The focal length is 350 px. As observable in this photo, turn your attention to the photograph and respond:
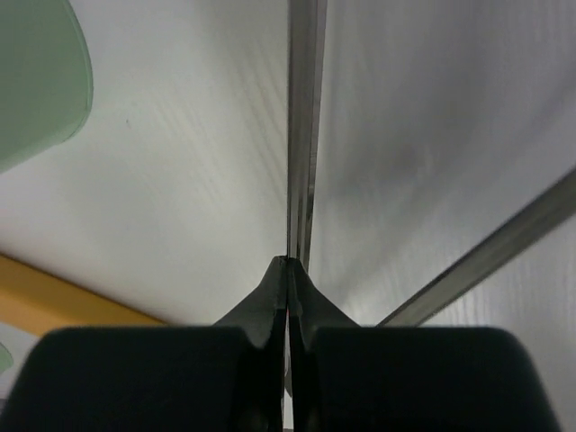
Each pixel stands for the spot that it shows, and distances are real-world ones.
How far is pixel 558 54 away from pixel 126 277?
24.9 cm

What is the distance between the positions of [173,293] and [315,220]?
121 millimetres

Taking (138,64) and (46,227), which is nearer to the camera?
(138,64)

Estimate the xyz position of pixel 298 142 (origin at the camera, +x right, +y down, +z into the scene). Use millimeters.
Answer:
(3, -32, 147)

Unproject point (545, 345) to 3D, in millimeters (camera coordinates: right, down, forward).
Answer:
(132, 65, 180)

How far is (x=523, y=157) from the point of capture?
0.423ft

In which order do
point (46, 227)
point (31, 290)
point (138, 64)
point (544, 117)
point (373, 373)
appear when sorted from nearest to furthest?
point (373, 373)
point (544, 117)
point (138, 64)
point (46, 227)
point (31, 290)

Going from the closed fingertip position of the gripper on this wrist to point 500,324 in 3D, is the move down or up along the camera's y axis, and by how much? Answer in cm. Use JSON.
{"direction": "down", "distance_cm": 3.4}

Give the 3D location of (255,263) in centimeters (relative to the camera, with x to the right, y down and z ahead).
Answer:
(-2.0, 2.4, 19.7)

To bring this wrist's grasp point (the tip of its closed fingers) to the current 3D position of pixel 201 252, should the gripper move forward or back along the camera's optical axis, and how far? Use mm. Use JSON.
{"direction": "forward", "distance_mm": 53}

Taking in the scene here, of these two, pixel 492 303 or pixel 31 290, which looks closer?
pixel 492 303

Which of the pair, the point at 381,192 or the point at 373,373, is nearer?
the point at 373,373

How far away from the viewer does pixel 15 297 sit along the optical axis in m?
0.242

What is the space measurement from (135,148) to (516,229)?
0.176m

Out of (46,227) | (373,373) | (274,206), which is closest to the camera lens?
(373,373)

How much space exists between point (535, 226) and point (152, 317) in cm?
24.1

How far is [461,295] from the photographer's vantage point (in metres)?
0.174

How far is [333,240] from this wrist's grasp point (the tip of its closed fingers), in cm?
3.4

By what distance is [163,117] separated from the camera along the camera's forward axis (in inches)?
6.15

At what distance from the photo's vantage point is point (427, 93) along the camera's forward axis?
0.124 meters

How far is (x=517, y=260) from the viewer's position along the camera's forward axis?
0.155 meters

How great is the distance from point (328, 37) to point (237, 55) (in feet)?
0.116

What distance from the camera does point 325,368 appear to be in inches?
1.23

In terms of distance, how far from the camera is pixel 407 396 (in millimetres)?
30

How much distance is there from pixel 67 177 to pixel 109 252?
0.054m

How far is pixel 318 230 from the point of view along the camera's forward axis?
0.172 meters

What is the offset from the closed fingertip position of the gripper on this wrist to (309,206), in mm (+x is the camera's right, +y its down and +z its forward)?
(10, -26, 15)
